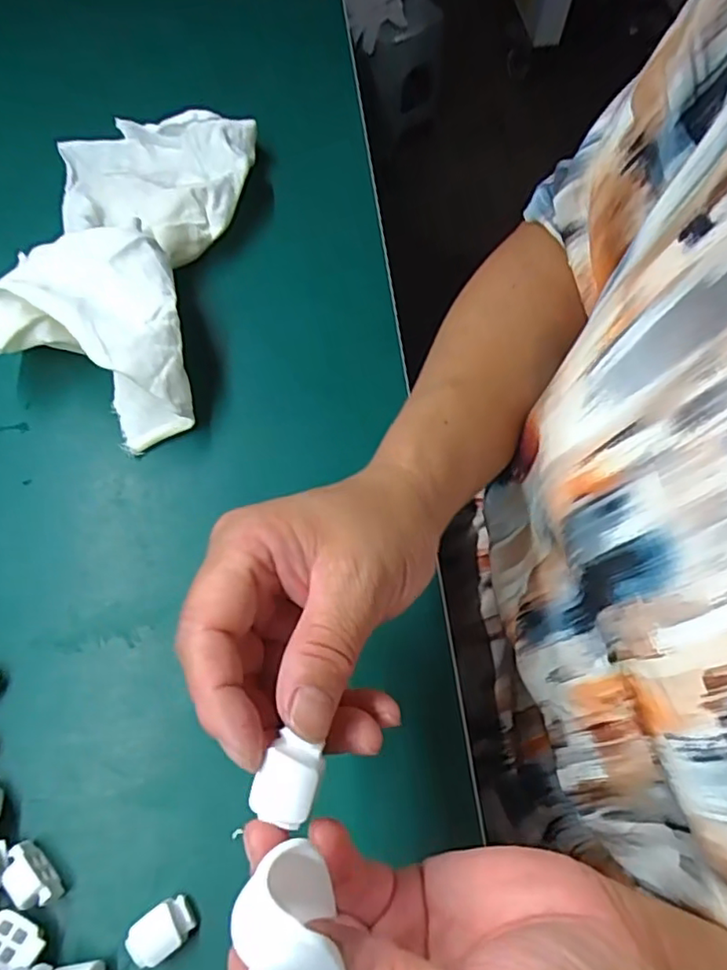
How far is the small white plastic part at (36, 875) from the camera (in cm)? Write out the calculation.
Endpoints: (10, 849), (46, 905)
Real size ≈ 2.8 cm
Size in pixels = √((46 - 10)² + (905 - 849)²) = 67 px
Focal length ≈ 600 px
Depth = focal length × real size / size in pixels = 600 × 2.8 / 67 = 25.1 cm
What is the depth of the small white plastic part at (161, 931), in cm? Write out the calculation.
Endpoints: (130, 958), (193, 908)
Real size ≈ 3.3 cm
Size in pixels = √((193 - 130)² + (958 - 908)²) = 80 px
Depth = focal length × real size / size in pixels = 600 × 3.3 / 80 = 24.8 cm
